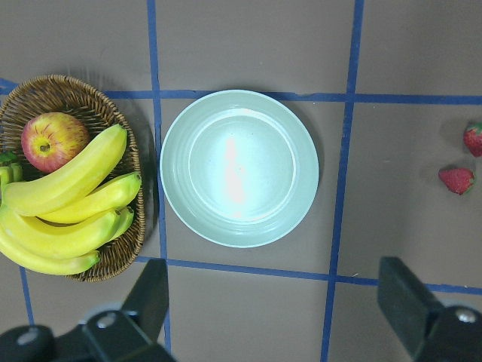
(1) If the gripper slid straight sideways into the strawberry at <459, 180>, which side of the strawberry at <459, 180>, as the camera sees it, would take the hit, left or right?
Solution: left
(2) If the basket at <54, 92> were shoved to the left across the picture, would it head toward the middle or the edge?
Solution: the edge
